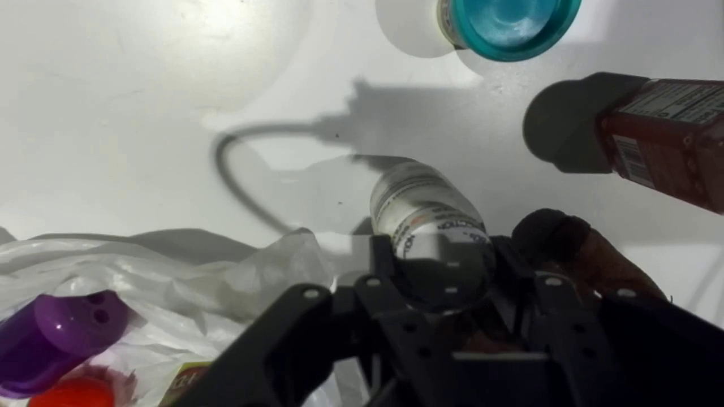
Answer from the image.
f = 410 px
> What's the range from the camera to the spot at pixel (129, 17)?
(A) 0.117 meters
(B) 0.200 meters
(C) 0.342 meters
(B) 0.200 meters
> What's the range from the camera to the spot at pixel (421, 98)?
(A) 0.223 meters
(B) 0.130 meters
(A) 0.223 meters
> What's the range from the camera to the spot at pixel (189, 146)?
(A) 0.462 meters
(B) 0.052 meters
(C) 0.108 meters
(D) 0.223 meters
(D) 0.223 meters
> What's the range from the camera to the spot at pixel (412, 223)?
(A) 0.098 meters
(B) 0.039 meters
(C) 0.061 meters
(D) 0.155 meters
(D) 0.155 meters
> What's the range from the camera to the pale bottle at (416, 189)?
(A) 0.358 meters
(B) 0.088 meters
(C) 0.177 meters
(C) 0.177 meters
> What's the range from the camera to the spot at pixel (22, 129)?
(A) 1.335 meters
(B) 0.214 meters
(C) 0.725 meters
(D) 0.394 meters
(B) 0.214 meters
